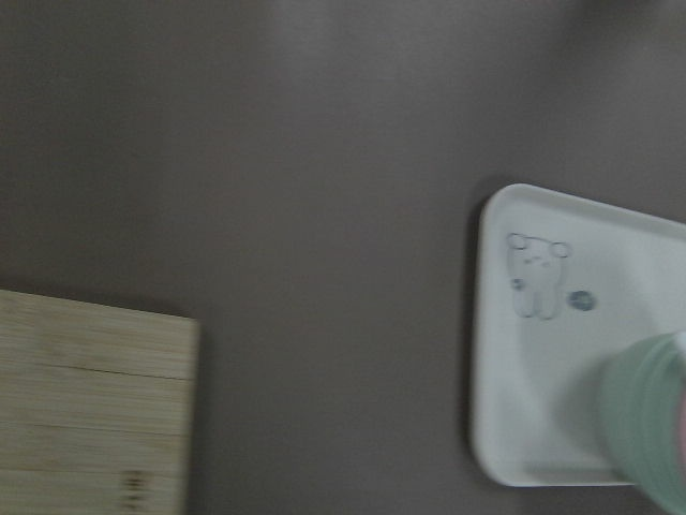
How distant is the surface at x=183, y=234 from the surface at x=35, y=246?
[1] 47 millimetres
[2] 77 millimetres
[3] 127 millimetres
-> 2
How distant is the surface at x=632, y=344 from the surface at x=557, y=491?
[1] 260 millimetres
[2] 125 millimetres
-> 2
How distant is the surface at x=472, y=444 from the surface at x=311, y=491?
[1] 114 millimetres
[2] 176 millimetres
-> 1
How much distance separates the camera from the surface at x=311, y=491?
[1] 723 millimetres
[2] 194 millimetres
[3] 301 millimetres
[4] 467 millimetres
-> 3
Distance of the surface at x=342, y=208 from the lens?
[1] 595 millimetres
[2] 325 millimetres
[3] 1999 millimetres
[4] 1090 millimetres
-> 2
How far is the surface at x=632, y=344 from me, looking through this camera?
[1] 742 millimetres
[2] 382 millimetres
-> 2
